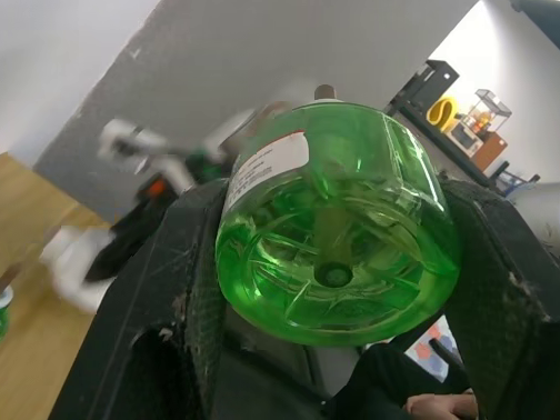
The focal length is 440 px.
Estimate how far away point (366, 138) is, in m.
0.083
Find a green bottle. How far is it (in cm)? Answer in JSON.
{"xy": [338, 248], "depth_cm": 7.7}
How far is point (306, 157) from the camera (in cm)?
7.6
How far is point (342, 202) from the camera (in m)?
0.072
